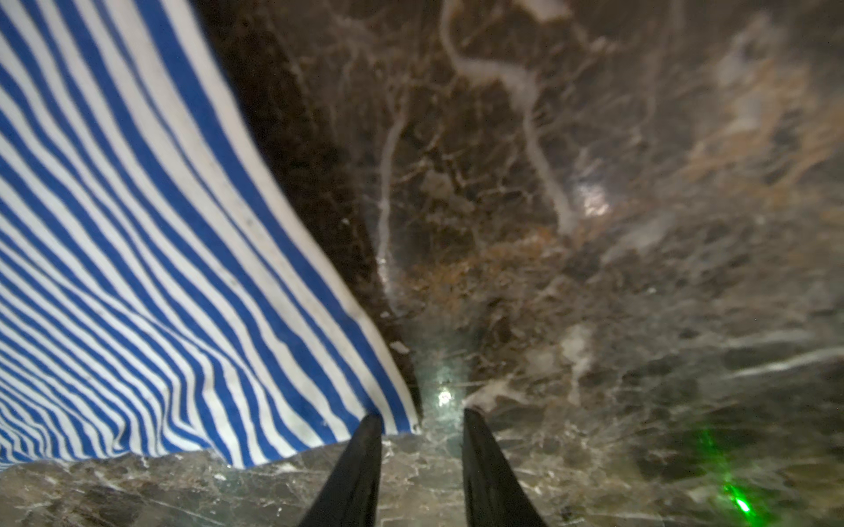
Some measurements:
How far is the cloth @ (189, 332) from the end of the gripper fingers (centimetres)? About 7.5 centimetres
